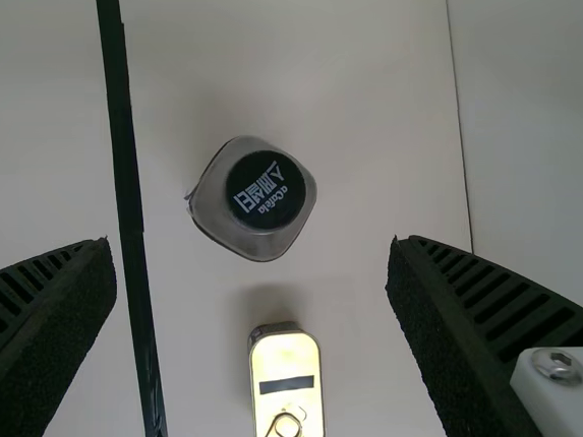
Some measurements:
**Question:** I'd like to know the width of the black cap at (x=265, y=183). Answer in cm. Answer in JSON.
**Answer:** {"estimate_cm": 3.7}

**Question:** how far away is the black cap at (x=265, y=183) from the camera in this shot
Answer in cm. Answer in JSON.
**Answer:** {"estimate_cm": 18.8}

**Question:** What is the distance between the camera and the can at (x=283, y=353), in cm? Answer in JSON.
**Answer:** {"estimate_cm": 30.7}

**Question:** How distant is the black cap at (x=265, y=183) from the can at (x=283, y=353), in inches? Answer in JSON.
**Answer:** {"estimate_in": 6.6}

